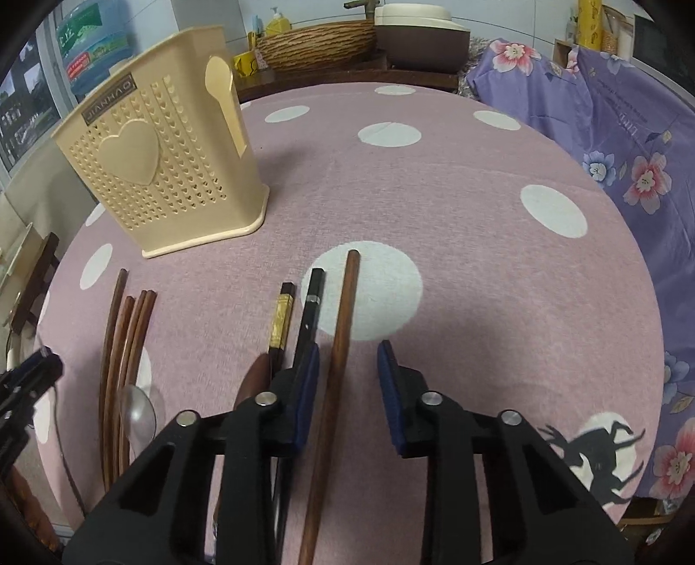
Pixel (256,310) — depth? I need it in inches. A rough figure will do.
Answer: about 6 inches
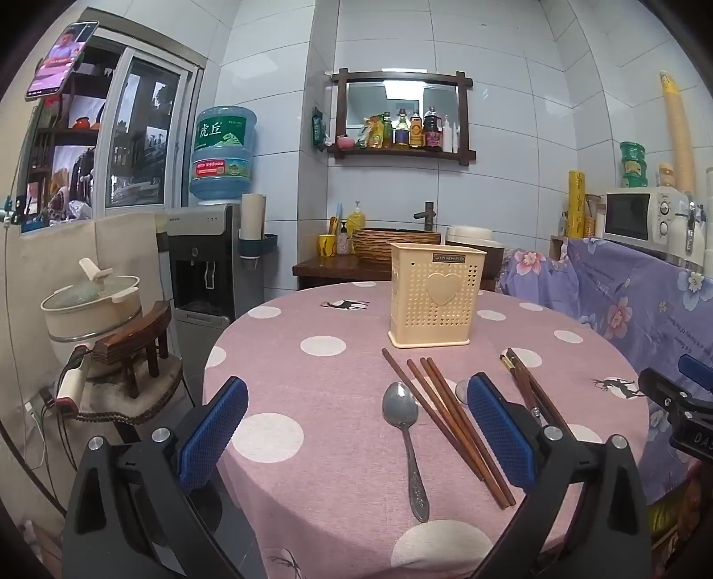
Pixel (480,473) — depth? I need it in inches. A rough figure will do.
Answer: about 7 inches
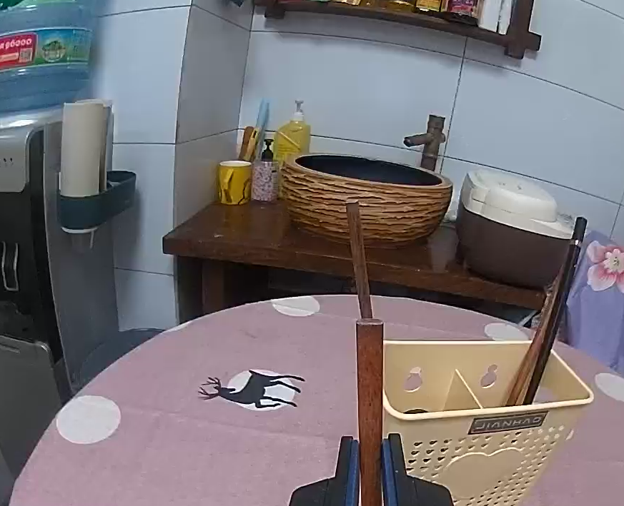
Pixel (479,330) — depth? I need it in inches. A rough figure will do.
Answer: about 24 inches
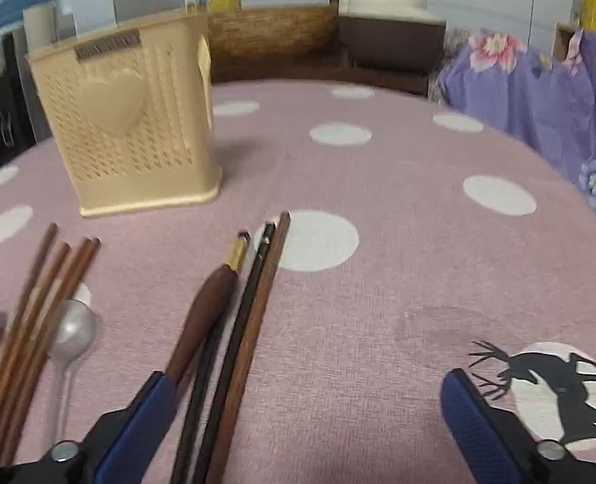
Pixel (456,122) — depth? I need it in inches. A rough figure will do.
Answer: about 18 inches
